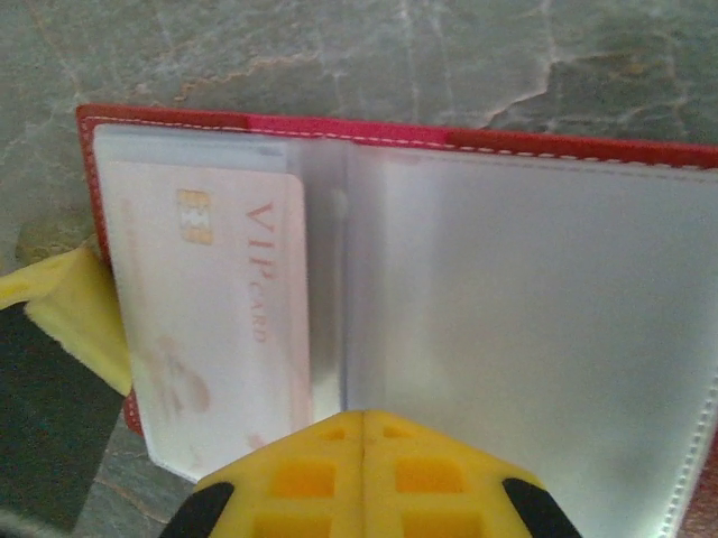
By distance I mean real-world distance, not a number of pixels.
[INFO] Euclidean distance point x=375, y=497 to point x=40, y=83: 0.139 m
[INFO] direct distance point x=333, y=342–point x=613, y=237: 0.056 m
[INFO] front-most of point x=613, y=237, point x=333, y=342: point x=613, y=237
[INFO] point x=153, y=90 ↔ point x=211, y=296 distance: 0.052 m
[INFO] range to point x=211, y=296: 0.099 m
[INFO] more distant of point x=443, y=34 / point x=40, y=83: point x=40, y=83
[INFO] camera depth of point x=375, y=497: 0.060 m
